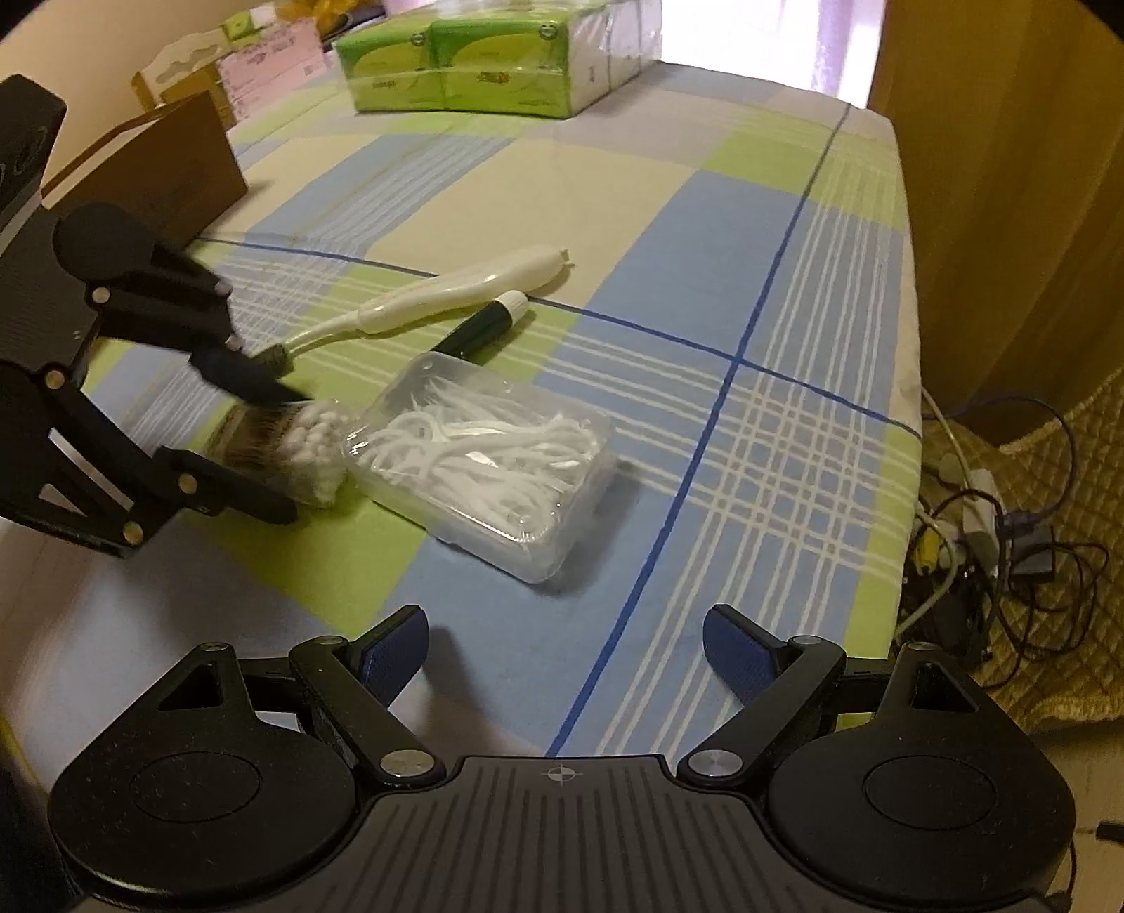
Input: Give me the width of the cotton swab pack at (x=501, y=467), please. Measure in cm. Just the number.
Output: 6.4
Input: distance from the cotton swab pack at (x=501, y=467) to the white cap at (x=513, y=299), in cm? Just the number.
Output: 9.9
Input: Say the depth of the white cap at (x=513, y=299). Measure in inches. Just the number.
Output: 9.2
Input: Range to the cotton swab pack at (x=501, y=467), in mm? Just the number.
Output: 176
